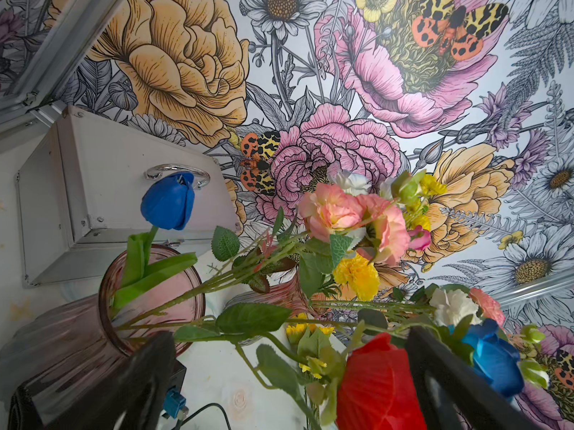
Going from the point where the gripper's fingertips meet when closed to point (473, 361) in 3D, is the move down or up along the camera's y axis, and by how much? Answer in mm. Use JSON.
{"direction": "down", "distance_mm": 77}

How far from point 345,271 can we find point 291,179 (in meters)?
0.294

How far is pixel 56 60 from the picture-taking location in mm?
414

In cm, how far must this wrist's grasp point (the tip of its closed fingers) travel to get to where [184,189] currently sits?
12.7

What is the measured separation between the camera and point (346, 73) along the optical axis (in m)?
0.440

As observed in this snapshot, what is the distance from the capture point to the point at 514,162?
540 mm

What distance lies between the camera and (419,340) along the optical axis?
89 mm

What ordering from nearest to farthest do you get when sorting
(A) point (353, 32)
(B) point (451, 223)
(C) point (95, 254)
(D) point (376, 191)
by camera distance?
(C) point (95, 254)
(A) point (353, 32)
(D) point (376, 191)
(B) point (451, 223)

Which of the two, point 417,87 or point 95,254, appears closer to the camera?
point 95,254

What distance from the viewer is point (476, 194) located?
0.592 meters

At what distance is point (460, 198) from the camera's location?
1.970ft

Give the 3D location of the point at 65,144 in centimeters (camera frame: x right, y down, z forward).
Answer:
(-25.7, -7.7, 28.6)

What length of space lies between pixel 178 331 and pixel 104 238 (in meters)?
0.145

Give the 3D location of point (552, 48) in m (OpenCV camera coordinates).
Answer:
(0.476, -0.279, 0.410)

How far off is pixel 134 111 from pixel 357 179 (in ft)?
1.506

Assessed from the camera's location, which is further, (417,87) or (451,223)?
(451,223)

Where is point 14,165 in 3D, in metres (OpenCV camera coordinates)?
(-0.392, -0.068, 0.357)

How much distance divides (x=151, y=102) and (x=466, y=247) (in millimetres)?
877

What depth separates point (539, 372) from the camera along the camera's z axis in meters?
0.309

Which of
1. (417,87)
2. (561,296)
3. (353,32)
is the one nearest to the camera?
(353,32)

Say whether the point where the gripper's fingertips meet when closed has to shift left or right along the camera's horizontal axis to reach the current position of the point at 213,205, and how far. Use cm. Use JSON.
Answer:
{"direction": "left", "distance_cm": 13.2}

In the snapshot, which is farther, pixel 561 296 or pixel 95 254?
pixel 561 296

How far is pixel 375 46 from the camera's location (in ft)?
1.359

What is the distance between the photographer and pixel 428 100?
465 mm

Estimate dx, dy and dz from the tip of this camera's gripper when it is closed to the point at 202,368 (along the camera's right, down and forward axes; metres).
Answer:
(-0.158, 0.218, 0.362)

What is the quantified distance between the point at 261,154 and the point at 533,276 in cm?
93.9
